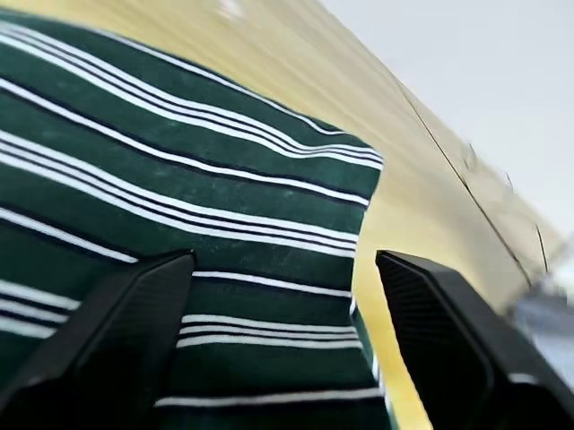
<question>closer one? the spot at pixel (x=289, y=383) / the spot at pixel (x=336, y=279)</question>
<answer>The spot at pixel (x=289, y=383) is nearer.</answer>
<question>How much extra depth does the spot at pixel (x=329, y=251) have over the spot at pixel (x=267, y=339) (meters)?</question>
<answer>My estimate is 0.03 m.</answer>
<question>What's the straight distance from the spot at pixel (x=217, y=355) over to the spot at pixel (x=182, y=83) (meters)?</question>
<answer>That's roughly 0.12 m.</answer>
<question>The spot at pixel (x=182, y=83) is how far from the camera (meters)?</question>
<answer>It's about 0.13 m away.</answer>
<question>What's the range from the camera to the spot at pixel (x=70, y=259) (meters)?</question>
<answer>Maybe 0.08 m.</answer>
<question>How long would a straight line from the spot at pixel (x=289, y=383) to the spot at pixel (x=336, y=279) be (meters)?</question>
<answer>Estimated: 0.05 m.</answer>
<question>Estimate the distance from the camera to the spot at pixel (x=217, y=355). [meters]</question>
<answer>About 0.09 m from the camera.</answer>
